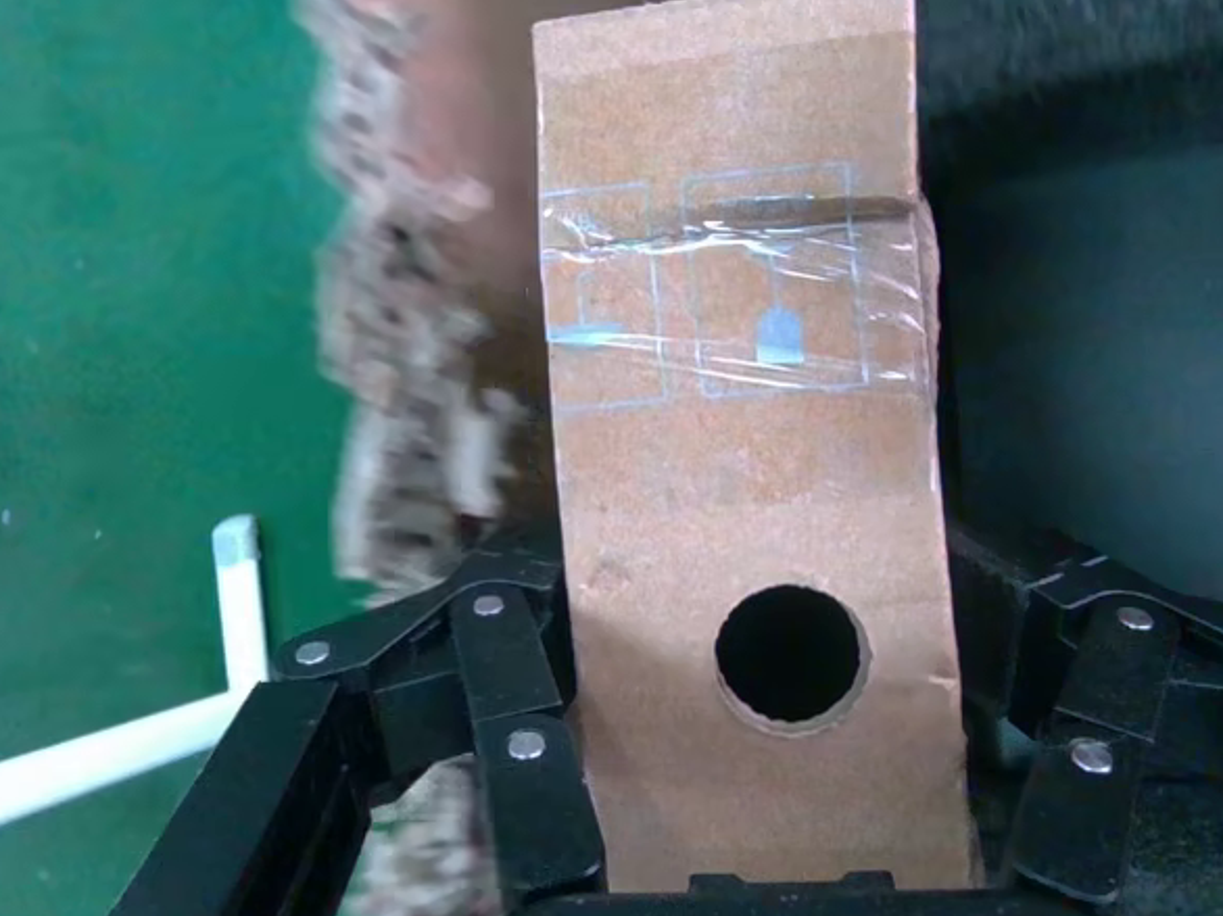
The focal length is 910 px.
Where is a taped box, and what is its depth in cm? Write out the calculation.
Position in the image: (731, 203)
Edges: (556, 452), (933, 427)
Size in pixels = √((933 - 556)² + (452 - 427)²) = 378 px
Real size ≈ 5.3 cm
Distance from the camera = focal length × real size / size in pixels = 910 × 5.3 / 378 = 12.8 cm
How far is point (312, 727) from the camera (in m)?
0.099
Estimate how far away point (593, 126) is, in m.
0.129
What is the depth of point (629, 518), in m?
0.130
